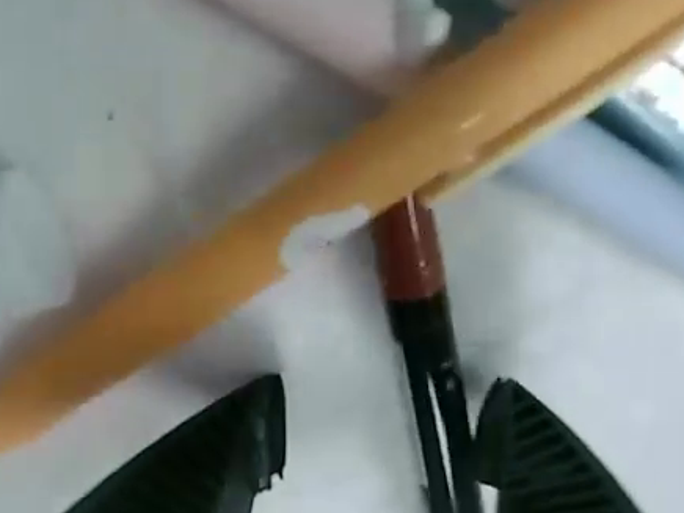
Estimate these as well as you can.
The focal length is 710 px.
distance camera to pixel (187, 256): 12 centimeters
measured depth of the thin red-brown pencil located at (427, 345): 14 centimeters
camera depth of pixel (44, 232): 12 centimeters
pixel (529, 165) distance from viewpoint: 13 centimeters
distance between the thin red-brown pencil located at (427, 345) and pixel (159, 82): 7 centimeters
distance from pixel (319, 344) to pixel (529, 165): 5 centimeters
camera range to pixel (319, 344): 14 centimeters
